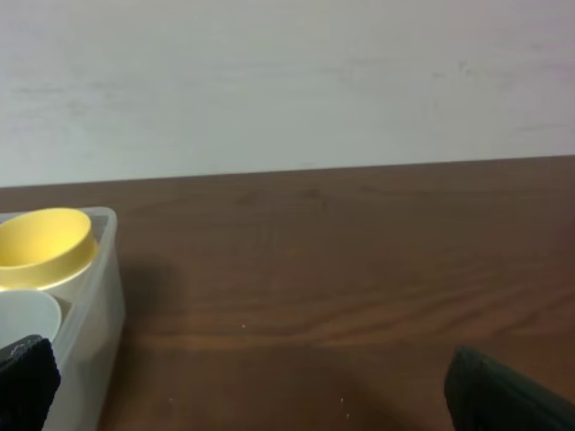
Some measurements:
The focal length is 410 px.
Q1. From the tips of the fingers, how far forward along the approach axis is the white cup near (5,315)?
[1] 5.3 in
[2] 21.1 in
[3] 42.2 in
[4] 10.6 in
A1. [1] 5.3 in

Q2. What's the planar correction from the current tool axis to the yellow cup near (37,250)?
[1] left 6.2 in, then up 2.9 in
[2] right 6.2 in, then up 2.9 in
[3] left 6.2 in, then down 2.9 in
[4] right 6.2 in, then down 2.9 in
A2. [3] left 6.2 in, then down 2.9 in

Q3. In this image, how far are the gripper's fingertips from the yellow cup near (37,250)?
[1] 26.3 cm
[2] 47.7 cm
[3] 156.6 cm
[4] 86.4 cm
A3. [1] 26.3 cm

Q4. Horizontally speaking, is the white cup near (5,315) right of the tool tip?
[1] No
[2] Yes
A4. [1] No

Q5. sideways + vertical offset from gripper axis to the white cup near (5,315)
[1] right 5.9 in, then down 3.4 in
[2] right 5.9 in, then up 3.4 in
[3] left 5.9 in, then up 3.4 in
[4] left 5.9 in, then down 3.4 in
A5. [4] left 5.9 in, then down 3.4 in

